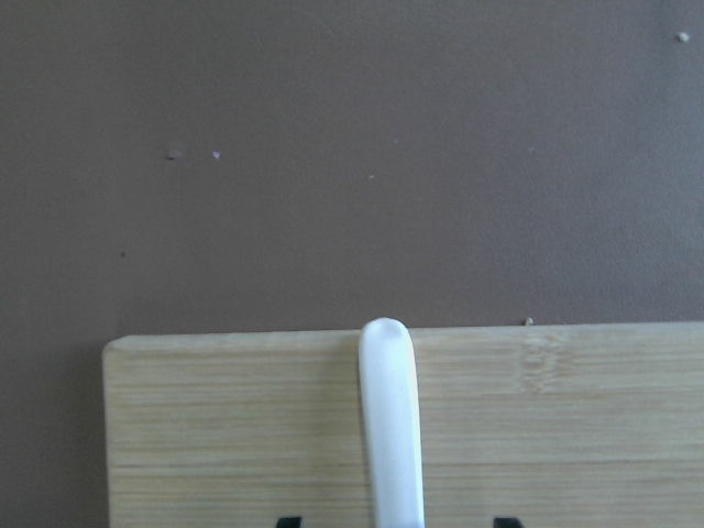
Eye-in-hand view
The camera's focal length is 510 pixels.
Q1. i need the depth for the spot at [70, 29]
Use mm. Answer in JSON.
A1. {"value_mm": 183}

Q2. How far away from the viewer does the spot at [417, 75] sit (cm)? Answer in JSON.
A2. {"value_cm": 17.9}

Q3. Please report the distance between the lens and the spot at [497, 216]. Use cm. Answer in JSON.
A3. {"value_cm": 18.0}

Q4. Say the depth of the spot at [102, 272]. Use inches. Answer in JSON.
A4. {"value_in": 7.3}

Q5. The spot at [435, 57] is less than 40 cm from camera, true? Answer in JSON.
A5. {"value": true}

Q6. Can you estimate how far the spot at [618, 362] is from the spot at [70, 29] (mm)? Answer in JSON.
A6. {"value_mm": 221}

